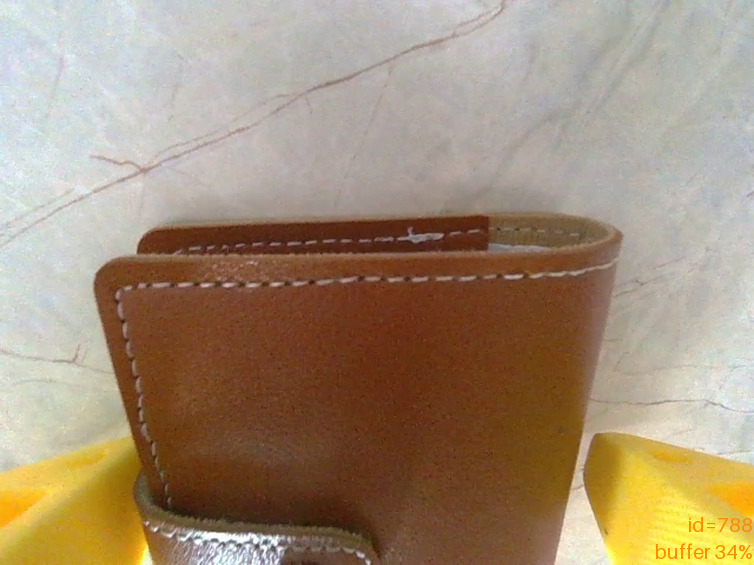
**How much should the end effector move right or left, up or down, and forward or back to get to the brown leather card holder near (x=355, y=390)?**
3 millimetres left, 31 millimetres up, 16 millimetres back

